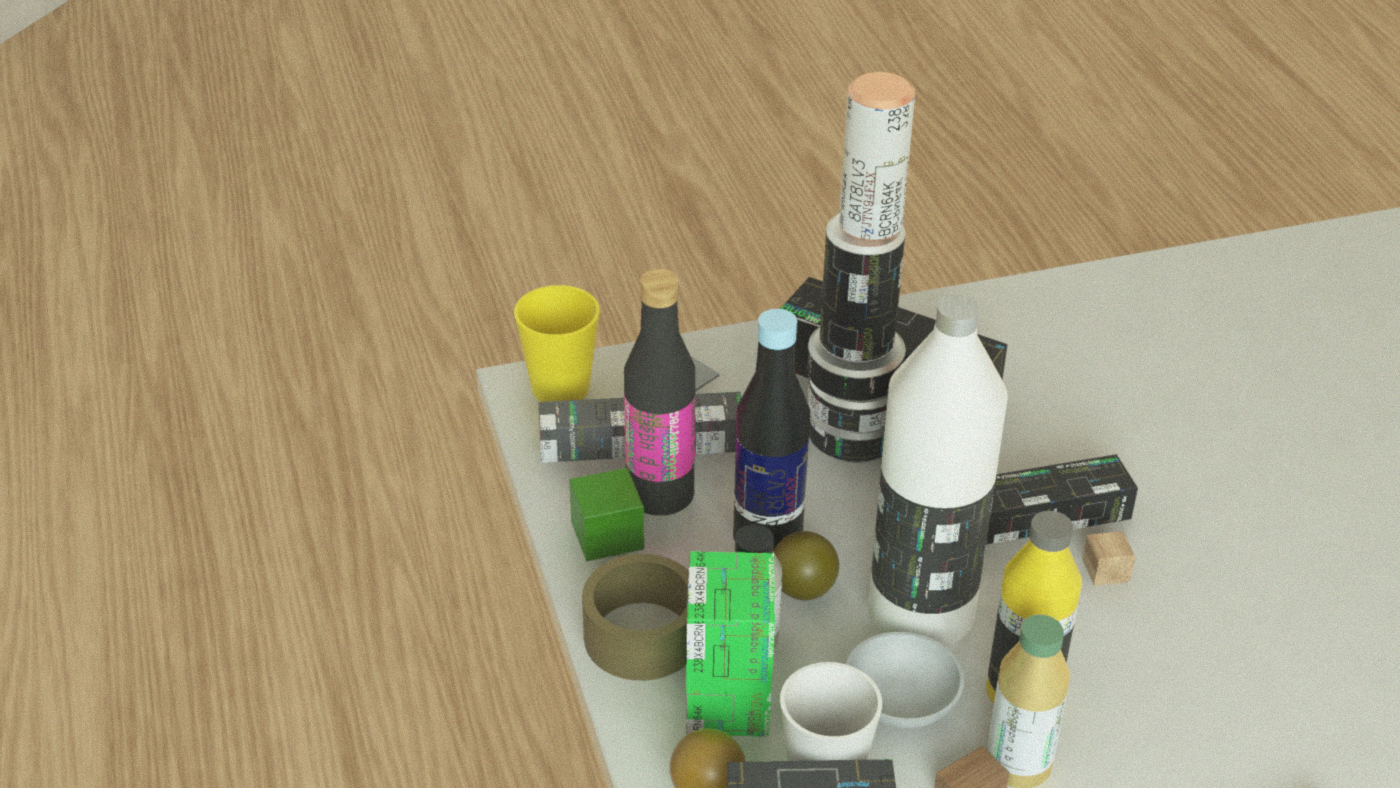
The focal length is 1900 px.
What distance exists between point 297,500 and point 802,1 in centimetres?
189.1

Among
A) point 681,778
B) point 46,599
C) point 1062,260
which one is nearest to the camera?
point 681,778

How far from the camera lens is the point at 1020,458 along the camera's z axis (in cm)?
171.0

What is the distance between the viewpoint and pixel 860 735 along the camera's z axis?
1340 millimetres

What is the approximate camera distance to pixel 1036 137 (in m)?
3.894

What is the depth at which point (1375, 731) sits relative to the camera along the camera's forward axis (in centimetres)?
147.0

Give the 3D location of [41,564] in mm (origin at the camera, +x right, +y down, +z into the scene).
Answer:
(-1010, 262, 2919)

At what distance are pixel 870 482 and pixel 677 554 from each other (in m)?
0.193

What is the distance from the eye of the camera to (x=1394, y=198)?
12.252 ft

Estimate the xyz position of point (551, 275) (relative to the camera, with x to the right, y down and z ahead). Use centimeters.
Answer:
(-27.4, -21.9, 350.9)

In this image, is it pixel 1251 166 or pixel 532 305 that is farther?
pixel 1251 166

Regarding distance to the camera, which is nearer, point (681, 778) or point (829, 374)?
point (681, 778)

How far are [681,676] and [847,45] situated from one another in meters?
2.869

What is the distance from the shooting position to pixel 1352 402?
177.6 cm

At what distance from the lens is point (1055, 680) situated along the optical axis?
1.358m

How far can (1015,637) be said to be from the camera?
4.684 feet

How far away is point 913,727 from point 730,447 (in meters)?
0.360
